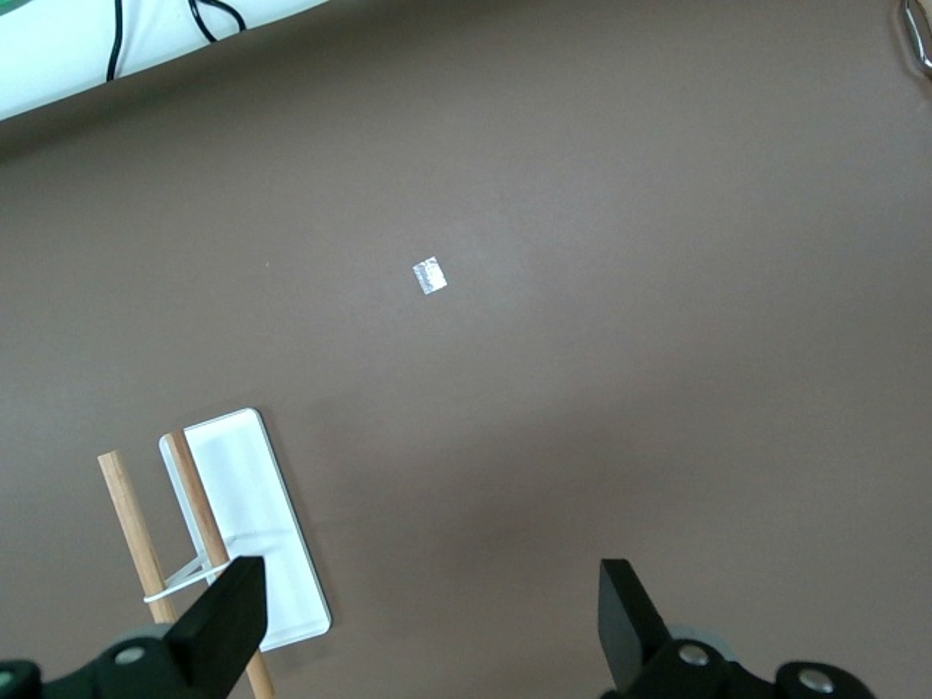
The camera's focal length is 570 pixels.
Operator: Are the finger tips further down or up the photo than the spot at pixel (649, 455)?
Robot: down
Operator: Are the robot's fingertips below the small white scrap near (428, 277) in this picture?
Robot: yes
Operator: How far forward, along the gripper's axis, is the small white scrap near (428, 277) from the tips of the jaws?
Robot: 404 millimeters
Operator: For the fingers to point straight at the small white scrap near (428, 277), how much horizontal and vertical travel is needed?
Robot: left: 32 millimeters, then up: 105 millimeters
